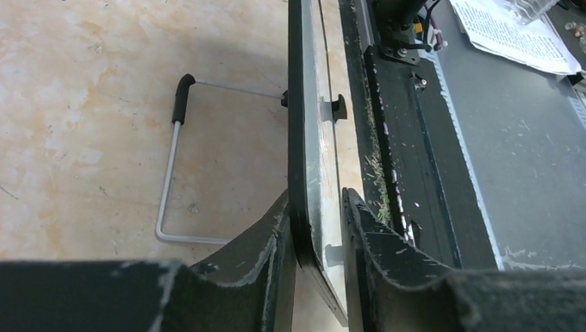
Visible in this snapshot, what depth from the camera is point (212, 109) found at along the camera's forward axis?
355 mm

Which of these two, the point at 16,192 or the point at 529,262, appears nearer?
the point at 16,192

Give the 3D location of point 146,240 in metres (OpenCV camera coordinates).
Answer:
(-0.105, 0.053, 0.277)

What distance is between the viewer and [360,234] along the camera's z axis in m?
0.100

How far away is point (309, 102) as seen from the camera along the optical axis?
0.131 m

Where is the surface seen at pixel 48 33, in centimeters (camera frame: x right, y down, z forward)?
(-20.9, -11.4, 32.7)

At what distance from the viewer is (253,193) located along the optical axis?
32.8 cm

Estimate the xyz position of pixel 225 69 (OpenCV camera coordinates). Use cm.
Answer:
(-6.9, -10.0, 38.5)

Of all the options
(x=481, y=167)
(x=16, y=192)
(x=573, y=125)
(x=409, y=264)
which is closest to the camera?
(x=409, y=264)

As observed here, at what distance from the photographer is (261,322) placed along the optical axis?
72 mm

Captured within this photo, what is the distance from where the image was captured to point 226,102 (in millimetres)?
365

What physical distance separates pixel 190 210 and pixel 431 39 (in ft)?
1.564

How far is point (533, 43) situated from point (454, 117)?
0.410 metres

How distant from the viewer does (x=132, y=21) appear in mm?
368

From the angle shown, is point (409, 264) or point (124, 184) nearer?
point (409, 264)

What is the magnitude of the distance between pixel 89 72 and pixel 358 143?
0.276 meters

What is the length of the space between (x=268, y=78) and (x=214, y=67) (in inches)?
2.29

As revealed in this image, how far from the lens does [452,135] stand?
1.555 ft

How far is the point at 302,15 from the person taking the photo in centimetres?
14.5

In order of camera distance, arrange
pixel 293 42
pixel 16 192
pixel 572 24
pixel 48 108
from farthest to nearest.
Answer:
pixel 572 24, pixel 48 108, pixel 16 192, pixel 293 42

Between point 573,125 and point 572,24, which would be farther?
point 572,24

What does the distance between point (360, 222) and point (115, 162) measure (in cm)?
24.5

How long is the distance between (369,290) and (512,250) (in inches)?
16.04
